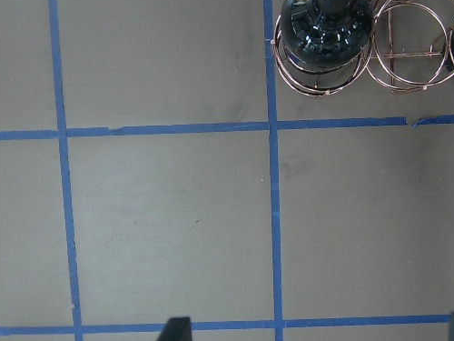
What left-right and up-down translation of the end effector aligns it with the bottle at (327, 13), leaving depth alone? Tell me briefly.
1.5 centimeters right and 15.0 centimeters up, roughly.

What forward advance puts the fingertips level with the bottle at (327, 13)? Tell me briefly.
13.1 centimeters or so.

